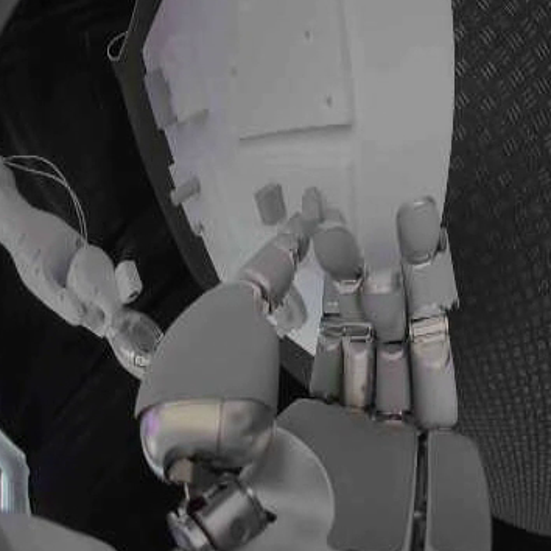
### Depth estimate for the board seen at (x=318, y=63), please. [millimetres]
88 mm.

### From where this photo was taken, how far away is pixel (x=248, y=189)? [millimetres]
195 mm.

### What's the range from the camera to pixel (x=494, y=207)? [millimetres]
65 mm.

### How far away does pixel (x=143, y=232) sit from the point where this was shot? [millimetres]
973 mm.

